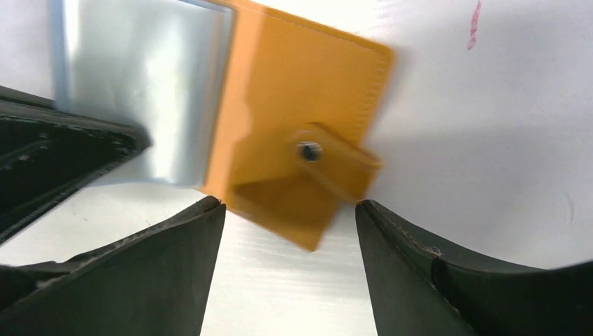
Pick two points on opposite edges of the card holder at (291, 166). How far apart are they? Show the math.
Physical span ≈ 11.4 cm
Opposite edges: (277, 233), (304, 19)
Span in pixels = √((304 - 277)² + (233 - 19)²) = 216 px
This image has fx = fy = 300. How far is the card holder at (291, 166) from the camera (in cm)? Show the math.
Distance from the camera = focal length · physical span / span in pixels = 300 · 11.4 / 216 = 15.8 cm
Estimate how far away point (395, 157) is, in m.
0.145
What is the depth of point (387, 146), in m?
0.145
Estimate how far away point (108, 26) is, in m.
0.160
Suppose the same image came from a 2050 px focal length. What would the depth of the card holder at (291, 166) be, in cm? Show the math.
Distance from the camera = focal length · physical span / span in pixels = 2050 · 11.4 / 216 = 108.2 cm
